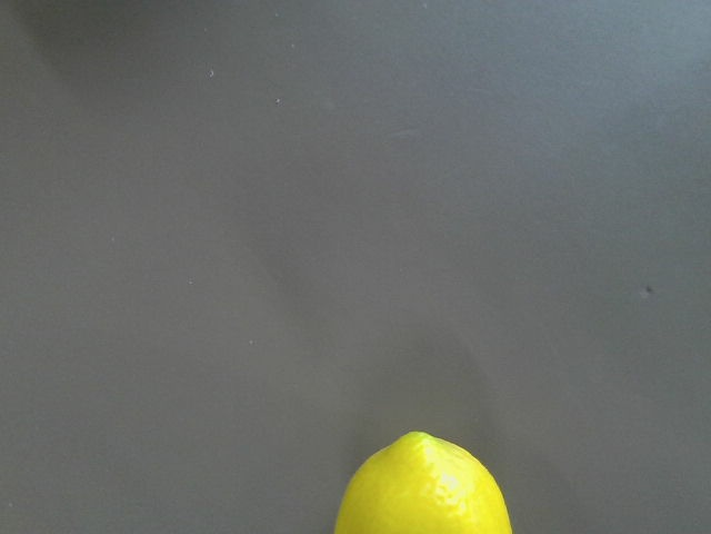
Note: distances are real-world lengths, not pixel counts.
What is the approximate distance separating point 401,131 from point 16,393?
0.205 m

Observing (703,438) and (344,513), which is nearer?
(344,513)

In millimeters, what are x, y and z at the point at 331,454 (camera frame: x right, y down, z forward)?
(-11, 79, 223)

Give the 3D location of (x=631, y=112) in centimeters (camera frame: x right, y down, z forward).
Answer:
(13.7, -7.8, 25.7)

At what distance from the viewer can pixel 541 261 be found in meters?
0.242

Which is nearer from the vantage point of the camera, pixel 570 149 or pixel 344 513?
pixel 344 513

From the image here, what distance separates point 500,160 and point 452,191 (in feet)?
0.094

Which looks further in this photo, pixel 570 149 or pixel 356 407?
pixel 570 149

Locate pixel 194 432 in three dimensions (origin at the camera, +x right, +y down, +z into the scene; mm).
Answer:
(-69, 69, 220)

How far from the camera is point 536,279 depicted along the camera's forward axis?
0.241 m

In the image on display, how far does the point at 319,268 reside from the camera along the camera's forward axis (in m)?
0.234

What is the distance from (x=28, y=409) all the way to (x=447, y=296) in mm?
186

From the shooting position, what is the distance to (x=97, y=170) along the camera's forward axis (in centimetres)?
23.3

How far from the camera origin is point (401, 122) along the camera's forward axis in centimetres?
24.7

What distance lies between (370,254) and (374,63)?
9.4 centimetres

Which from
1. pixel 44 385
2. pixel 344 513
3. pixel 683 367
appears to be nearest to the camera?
pixel 344 513

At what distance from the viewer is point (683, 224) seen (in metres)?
0.250

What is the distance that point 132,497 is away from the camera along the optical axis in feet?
0.704

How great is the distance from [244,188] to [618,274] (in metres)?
0.179

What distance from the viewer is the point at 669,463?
233 mm

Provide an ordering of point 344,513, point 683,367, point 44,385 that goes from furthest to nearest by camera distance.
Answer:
point 683,367, point 44,385, point 344,513

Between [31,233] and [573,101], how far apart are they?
0.855 ft

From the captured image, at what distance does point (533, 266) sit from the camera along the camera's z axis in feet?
0.793
